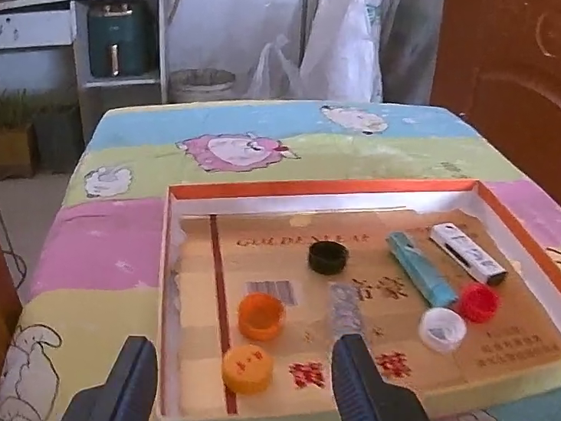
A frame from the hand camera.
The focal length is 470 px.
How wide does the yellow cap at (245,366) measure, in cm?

3 centimetres

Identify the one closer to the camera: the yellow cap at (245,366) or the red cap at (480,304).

The yellow cap

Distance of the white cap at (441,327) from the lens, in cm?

29 centimetres

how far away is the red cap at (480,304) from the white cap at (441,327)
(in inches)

2 inches

